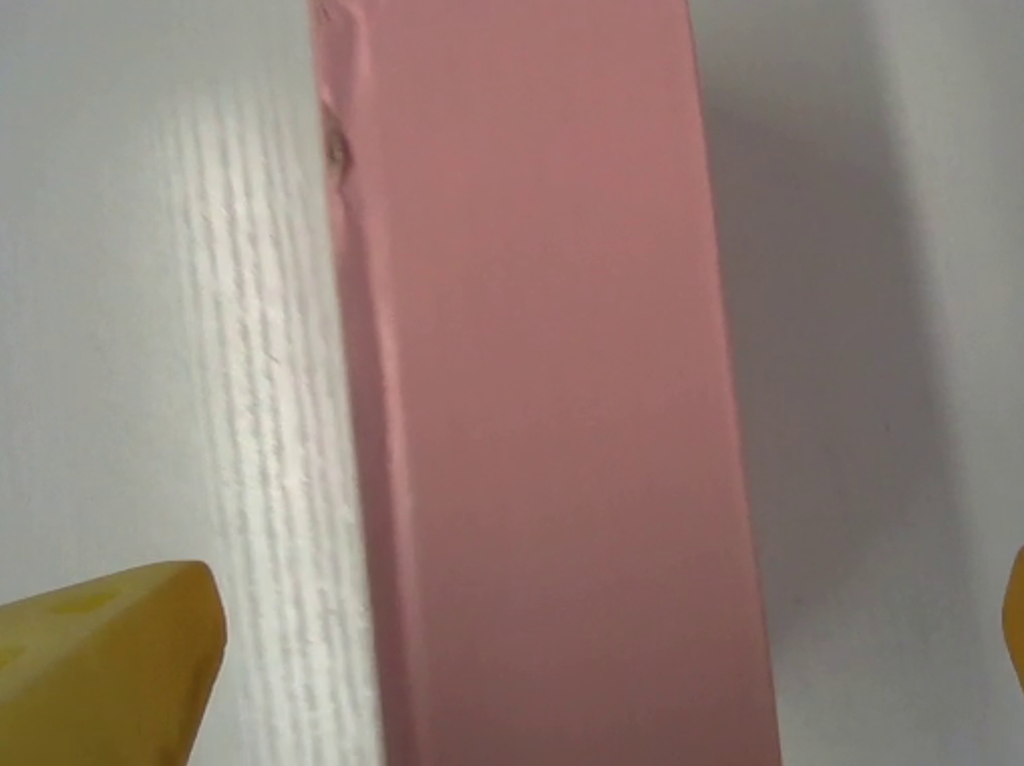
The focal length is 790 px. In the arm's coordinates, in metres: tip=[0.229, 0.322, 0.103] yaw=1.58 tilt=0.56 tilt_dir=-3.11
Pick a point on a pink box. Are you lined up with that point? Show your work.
Pink box: pixel (562, 565)
Spot straight below the gripper: (604, 583)
Error right in the image ≈ -0.003 m
Error up in the image ≈ 0.009 m
Image right, in the arm's axes = (cos(yaw), sin(yaw)) = (cos(1.58), sin(1.58)) = (-0.009, 1.000)
Image up, in the arm's axes = (-sin(yaw), cos(yaw)) = (-1.000, -0.009)
Move = error right * image right + error up * image up = -0.003 * (-0.009, 1.000) + 0.009 * (-1.000, -0.009) = (-0.009, -0.003) m
New position = tip + move = (0.229, 0.322) + (-0.009, -0.003) = (0.220, 0.319) m
Length of the move = sqrt((-0.009)^2 + (-0.003)^2) = 0.009 m
Lined up (within 0.02 m)? 0.009 < 0.02, so yes
